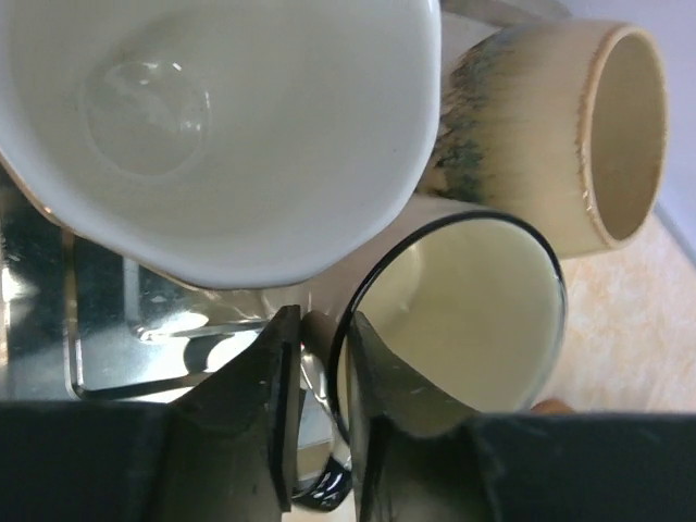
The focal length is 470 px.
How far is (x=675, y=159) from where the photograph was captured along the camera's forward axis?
1.203ft

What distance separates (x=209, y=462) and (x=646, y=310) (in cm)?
46.5

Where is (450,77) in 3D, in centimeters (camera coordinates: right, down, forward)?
(4.1, -7.3, 18.9)

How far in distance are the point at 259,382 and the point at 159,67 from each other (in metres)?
0.12

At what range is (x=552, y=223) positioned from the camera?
175mm

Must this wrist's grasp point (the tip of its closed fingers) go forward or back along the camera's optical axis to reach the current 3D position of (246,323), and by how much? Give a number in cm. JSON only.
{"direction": "forward", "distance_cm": 5.5}

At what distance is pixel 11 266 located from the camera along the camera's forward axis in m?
0.15

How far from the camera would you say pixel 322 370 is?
0.424ft

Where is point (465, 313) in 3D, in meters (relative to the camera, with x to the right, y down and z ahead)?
(0.045, 0.020, 0.185)

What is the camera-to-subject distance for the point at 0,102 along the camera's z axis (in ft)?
0.19

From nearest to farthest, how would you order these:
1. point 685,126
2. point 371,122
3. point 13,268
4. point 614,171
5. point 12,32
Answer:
point 12,32 → point 371,122 → point 13,268 → point 614,171 → point 685,126

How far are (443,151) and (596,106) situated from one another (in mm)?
77

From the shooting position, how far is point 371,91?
0.333 ft

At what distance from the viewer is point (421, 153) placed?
95 mm

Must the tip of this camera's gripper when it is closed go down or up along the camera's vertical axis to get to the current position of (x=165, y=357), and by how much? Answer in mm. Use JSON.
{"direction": "down", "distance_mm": 20}

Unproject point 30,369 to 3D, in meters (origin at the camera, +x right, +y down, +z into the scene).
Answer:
(-0.113, 0.039, 0.160)

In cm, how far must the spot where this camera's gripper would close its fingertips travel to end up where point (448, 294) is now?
6.2

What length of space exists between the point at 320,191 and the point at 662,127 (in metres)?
0.17

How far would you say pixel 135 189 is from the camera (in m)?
0.15

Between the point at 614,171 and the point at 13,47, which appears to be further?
the point at 614,171

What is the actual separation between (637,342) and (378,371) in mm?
415

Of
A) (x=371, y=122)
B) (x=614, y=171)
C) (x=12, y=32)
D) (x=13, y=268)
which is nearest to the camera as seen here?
(x=12, y=32)

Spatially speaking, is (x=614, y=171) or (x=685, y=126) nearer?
(x=614, y=171)

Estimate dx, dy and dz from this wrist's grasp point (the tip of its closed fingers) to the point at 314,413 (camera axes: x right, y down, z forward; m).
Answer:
(-0.008, 0.057, 0.086)

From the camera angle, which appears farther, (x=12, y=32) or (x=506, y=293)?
(x=506, y=293)

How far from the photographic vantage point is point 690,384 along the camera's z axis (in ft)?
1.66

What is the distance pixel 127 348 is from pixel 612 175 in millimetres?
216
